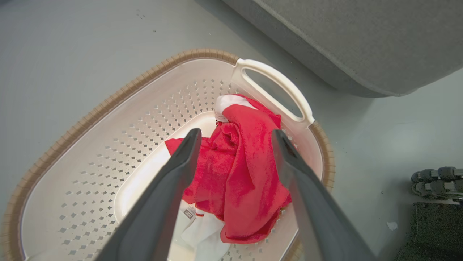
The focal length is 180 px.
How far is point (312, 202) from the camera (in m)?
0.064
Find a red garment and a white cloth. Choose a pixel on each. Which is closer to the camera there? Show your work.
Red garment: at (237, 190), depth ~ 19.8 cm
White cloth: at (225, 100), depth ~ 24.2 cm
Comparison: 19.8 < 24.2
Closer: red garment
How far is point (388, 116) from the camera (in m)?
0.405
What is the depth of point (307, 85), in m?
0.400
